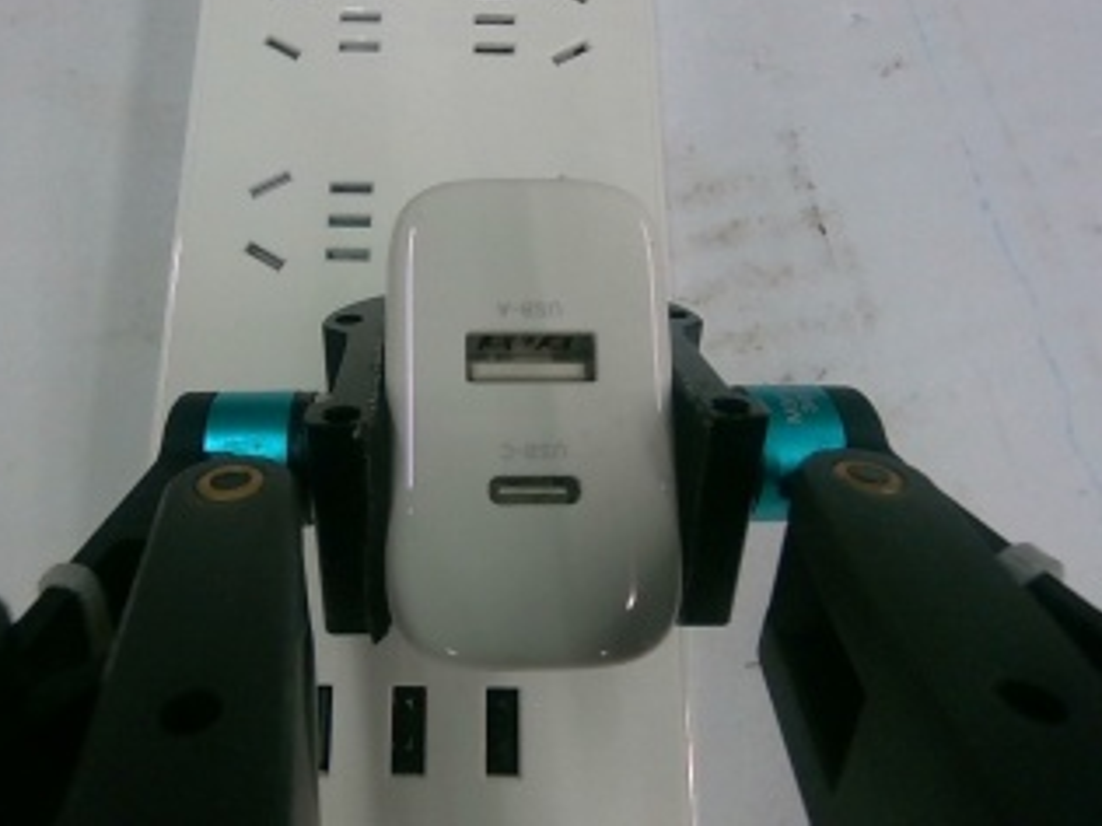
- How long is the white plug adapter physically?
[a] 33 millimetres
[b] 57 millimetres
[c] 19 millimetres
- [b]
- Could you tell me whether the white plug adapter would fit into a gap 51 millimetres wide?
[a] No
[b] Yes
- [b]
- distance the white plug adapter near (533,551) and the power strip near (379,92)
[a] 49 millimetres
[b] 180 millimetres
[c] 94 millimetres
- [c]
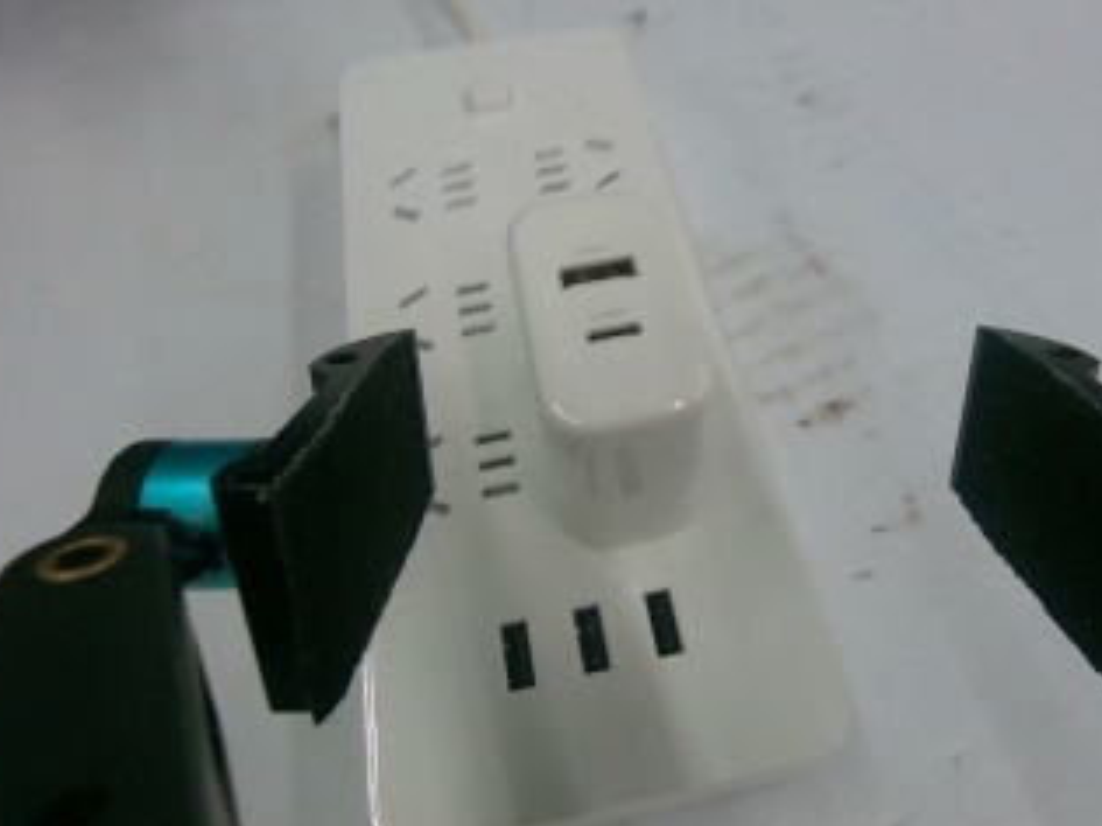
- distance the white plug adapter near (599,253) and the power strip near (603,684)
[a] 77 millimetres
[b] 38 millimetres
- [a]
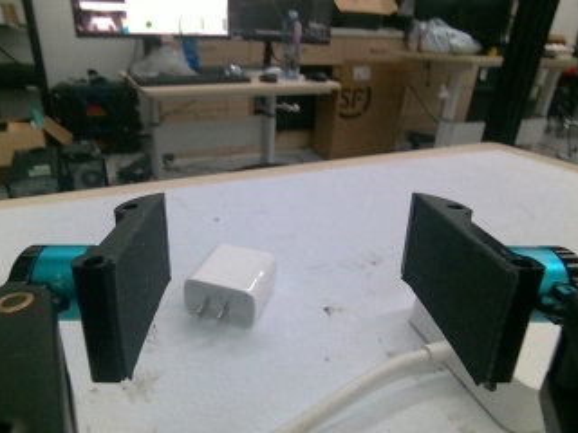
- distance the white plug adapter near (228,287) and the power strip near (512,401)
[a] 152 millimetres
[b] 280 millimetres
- [a]
